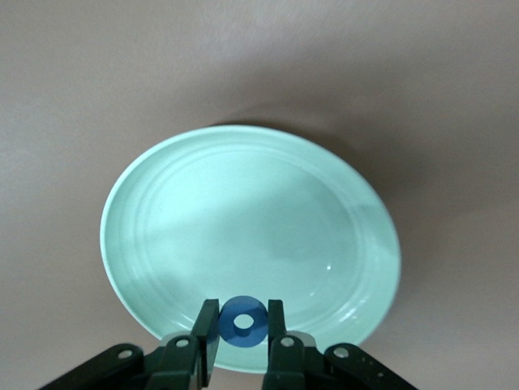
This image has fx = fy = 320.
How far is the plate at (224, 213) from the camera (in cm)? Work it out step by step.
Physical size ~ 18.6 cm
Opposite edges: (100, 223), (398, 247)
Size in pixels = sqrt((398 - 100)**2 + (247 - 223)**2) = 299 px
Distance from the camera = focal length * physical size / size in pixels = 320 * 18.6 / 299 = 19.9 cm
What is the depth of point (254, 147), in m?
0.18
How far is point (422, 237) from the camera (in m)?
0.21
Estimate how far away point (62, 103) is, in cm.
19.8
